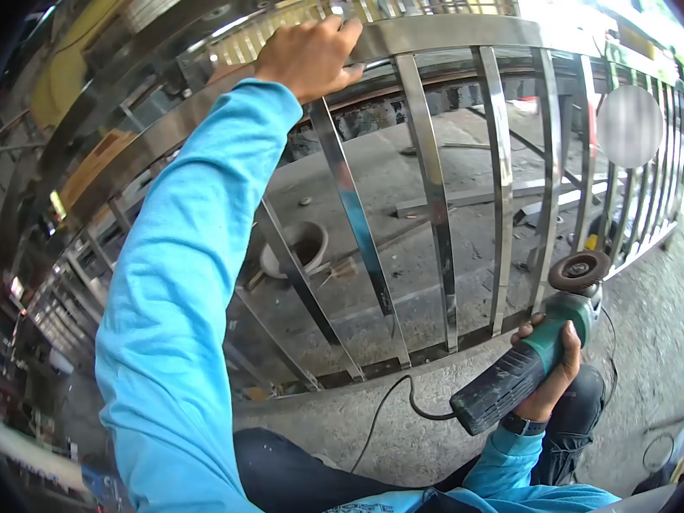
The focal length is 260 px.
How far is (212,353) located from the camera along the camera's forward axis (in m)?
0.182

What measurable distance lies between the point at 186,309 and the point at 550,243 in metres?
0.599

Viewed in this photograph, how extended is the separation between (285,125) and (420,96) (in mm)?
187

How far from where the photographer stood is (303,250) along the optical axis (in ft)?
3.621

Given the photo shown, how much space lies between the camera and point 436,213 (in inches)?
14.95

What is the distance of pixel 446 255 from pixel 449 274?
0.049m

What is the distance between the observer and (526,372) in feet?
0.682

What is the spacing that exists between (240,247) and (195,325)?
0.268 ft

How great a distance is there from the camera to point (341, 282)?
1061mm

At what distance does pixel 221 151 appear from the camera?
0.176m

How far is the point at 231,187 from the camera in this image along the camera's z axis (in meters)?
0.197

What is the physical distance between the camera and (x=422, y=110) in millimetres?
291

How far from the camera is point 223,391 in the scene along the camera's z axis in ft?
0.618

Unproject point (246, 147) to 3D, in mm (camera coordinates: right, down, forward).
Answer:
(-76, -86, 186)

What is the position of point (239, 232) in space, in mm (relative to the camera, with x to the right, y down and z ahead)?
(-89, -21, 216)

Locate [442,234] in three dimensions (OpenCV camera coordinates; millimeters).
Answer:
(161, -35, 400)

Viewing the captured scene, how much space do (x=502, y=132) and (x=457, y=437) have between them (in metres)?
0.753
